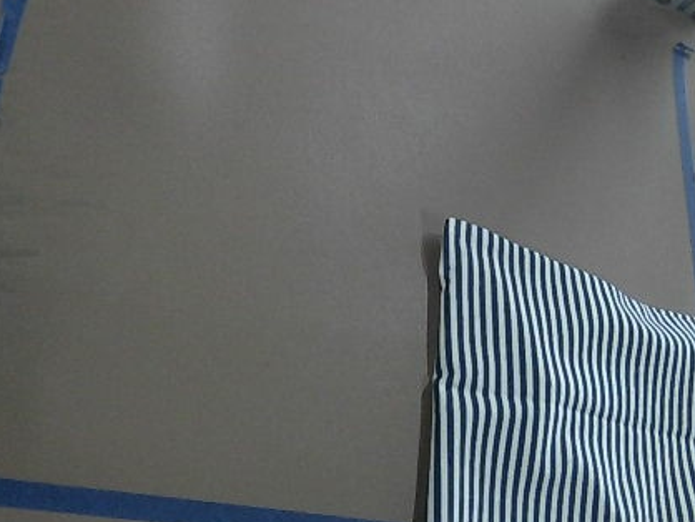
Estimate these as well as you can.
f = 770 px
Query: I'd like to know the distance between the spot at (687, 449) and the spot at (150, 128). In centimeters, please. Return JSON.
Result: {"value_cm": 32.2}
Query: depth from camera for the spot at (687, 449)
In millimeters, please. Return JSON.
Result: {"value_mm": 410}
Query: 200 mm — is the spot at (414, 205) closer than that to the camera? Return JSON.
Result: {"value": false}
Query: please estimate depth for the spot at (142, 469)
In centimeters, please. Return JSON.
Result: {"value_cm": 29.9}
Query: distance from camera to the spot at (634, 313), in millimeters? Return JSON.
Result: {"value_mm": 427}
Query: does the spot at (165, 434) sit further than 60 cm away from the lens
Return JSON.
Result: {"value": false}
